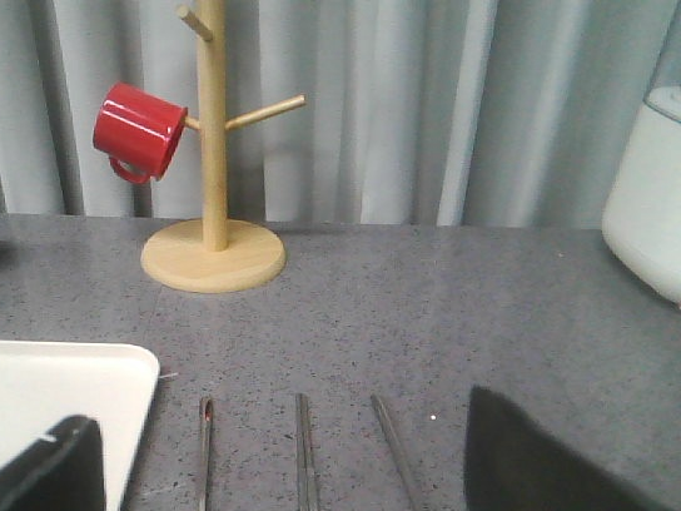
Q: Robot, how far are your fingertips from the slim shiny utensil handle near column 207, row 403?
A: About 33.7 cm.
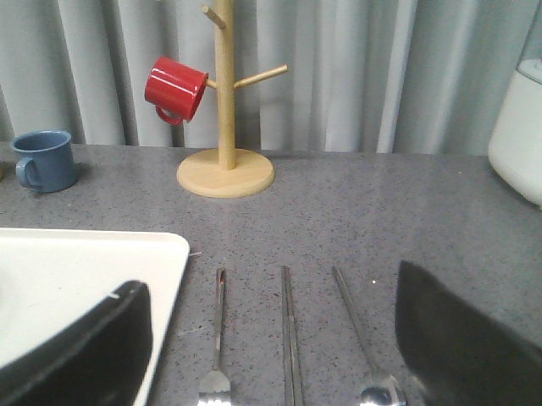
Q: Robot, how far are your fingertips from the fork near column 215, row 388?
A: About 23.2 cm.
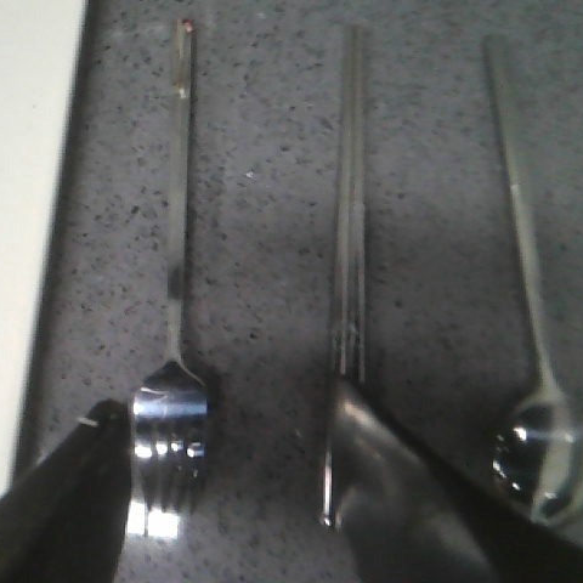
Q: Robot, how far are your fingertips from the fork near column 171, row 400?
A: About 8.5 cm.
